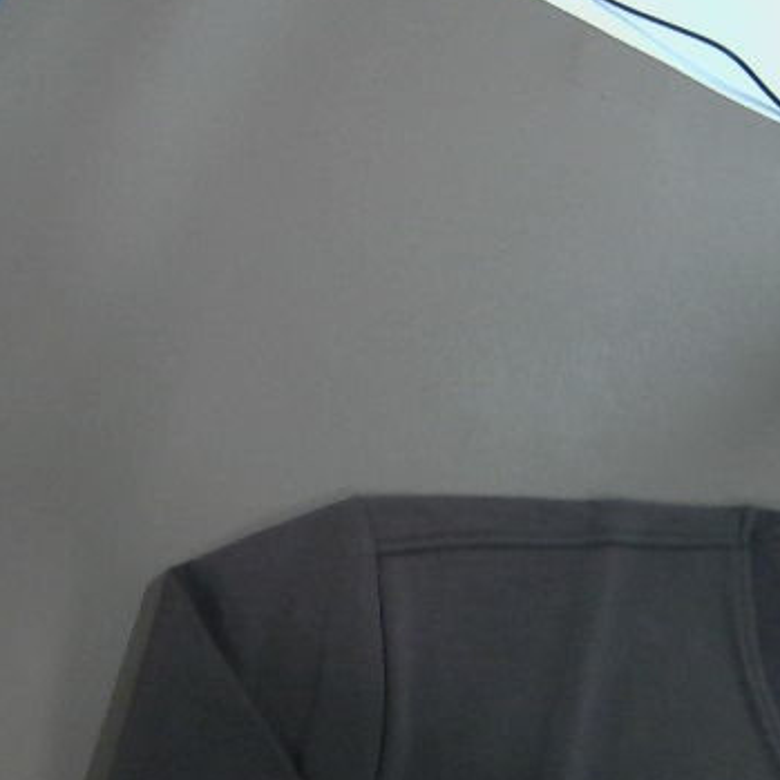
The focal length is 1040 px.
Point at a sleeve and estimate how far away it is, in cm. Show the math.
Pixel: (246, 752)
Endpoints: (134, 688), (378, 745)
Apparent size = √((378 − 134)² + (745 − 688)²) = 251 px
Real size ≈ 6.8 cm
Depth = focal length × real size ÷ apparent size = 1040 × 6.8 ÷ 251 = 28.2 cm
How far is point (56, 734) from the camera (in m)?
0.27
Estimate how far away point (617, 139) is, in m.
0.40
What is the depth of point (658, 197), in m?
0.39
